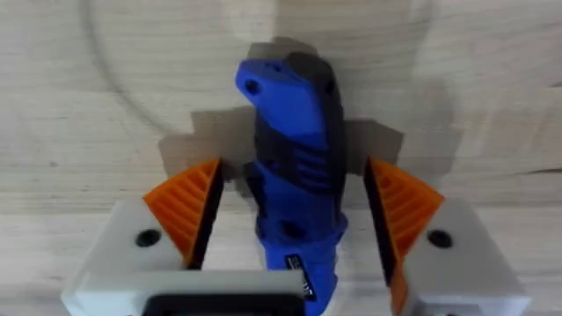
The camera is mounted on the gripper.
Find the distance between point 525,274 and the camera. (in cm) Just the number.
27.5

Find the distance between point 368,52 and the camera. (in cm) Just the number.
16.0

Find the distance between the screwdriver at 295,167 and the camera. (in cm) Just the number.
15.6

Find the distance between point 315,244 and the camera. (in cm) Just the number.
18.7

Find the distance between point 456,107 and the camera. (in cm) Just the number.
17.9

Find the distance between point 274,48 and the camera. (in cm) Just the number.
15.9

